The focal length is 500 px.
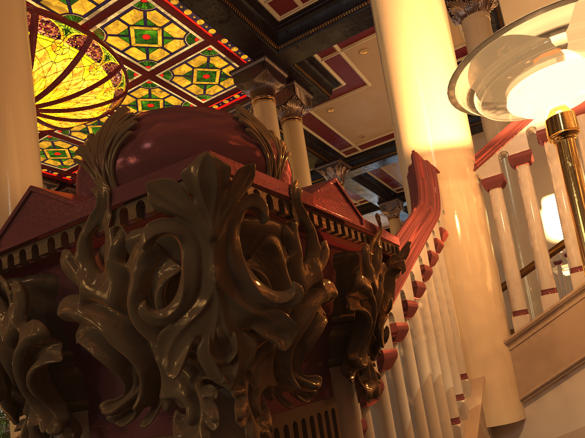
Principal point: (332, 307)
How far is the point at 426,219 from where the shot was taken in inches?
74.7

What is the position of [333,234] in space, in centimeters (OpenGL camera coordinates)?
(0, 9, -61)

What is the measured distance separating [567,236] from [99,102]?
7.81m

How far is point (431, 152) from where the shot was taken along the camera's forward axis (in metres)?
2.21

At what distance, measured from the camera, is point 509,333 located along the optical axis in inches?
86.5

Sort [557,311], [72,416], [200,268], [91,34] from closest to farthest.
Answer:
[200,268] < [72,416] < [557,311] < [91,34]

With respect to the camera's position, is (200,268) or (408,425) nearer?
(200,268)

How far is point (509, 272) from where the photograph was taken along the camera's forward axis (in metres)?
2.18

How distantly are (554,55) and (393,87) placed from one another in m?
1.17

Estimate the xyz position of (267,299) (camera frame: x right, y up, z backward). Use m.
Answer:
(-0.06, 0.01, -0.45)

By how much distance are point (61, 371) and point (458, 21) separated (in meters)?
7.58

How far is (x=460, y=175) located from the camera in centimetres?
220

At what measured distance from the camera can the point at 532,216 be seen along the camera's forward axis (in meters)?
2.15

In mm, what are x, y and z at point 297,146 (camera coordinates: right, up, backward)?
(-601, 2647, -8178)

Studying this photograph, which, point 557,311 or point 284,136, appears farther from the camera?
point 284,136

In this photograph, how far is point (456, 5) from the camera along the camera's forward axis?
648cm

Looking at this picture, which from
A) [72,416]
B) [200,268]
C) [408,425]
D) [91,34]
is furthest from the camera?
[91,34]

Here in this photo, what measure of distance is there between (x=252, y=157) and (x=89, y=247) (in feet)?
0.78

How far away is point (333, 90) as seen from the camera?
30.1ft

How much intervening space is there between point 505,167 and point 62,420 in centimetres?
643

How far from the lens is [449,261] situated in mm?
2162

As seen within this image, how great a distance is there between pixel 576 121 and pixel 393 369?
2.81ft
